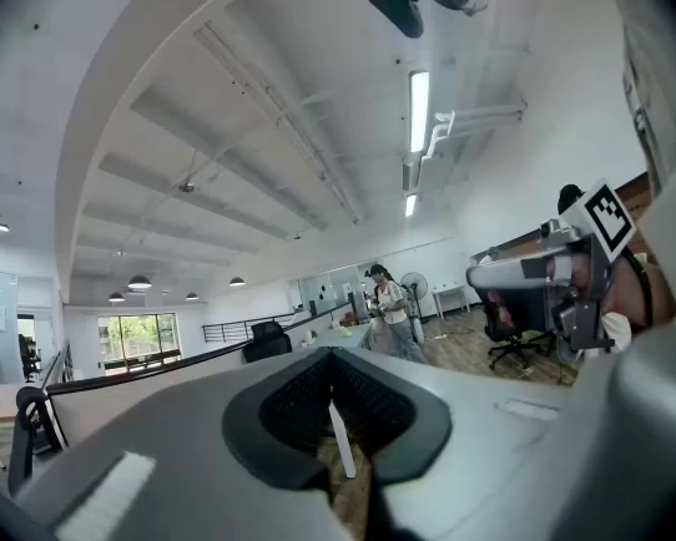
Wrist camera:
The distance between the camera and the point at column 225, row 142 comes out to 217 centimeters.
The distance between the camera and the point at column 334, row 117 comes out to 211 centimeters.
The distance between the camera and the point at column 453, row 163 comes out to 251 centimeters.
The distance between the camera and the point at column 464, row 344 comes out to 275 centimeters.
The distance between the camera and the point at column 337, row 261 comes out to 611 centimeters.
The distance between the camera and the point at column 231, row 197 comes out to 367 centimeters.
